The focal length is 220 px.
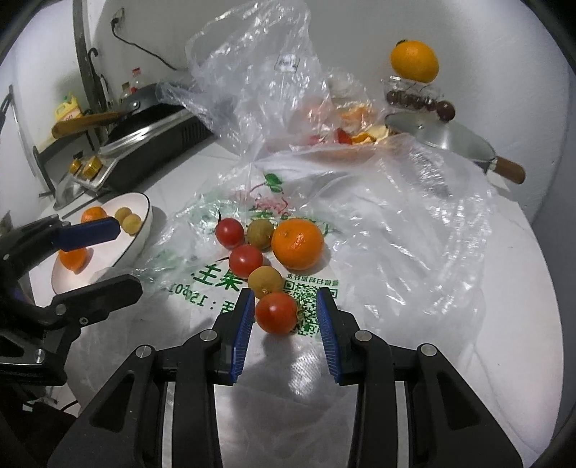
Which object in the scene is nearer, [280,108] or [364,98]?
[280,108]

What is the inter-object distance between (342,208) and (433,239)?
85mm

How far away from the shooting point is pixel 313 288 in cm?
16.4

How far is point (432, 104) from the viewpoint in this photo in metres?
0.294

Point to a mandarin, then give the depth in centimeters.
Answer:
(297, 243), 15.8 centimeters

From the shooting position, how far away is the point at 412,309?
0.131 metres

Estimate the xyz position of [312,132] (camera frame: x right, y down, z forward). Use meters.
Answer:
(0.038, -0.140, 0.278)

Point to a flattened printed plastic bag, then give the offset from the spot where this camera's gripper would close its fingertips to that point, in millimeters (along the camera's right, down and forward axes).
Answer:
(414, 223), offset (87, -44, 2)

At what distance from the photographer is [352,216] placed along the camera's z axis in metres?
0.182

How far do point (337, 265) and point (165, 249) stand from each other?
0.555 ft

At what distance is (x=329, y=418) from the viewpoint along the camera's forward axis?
0.095 metres

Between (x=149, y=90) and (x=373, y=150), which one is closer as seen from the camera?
(x=373, y=150)

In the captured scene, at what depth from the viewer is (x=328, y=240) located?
19.6 cm

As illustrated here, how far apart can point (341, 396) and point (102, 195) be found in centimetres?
53.6

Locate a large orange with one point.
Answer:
(414, 61)

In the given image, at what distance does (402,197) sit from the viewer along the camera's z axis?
13.5 cm

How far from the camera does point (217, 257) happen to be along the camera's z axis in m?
0.196

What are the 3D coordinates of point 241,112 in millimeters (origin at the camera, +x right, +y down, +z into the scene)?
(-62, -179, 283)

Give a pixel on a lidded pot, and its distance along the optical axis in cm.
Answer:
(457, 144), 20.5 cm

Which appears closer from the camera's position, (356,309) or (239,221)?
(356,309)

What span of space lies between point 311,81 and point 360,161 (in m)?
0.184
